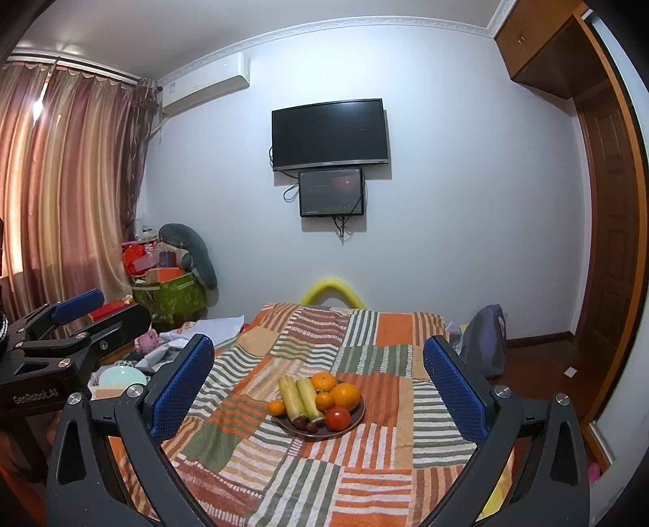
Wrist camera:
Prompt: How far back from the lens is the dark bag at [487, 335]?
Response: 48.1 inches.

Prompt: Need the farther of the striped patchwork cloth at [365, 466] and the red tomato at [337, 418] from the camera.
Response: The red tomato.

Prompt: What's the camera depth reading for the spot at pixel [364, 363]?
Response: 25.1 inches.

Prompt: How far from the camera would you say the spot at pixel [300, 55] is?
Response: 52.5 inches.

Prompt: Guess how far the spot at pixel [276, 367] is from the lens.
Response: 24.8 inches.

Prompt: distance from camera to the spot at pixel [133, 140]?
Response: 59.4 inches.

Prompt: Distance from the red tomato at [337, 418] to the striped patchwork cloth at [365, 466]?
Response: 4.3 inches.

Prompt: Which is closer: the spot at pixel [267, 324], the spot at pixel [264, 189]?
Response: The spot at pixel [267, 324].

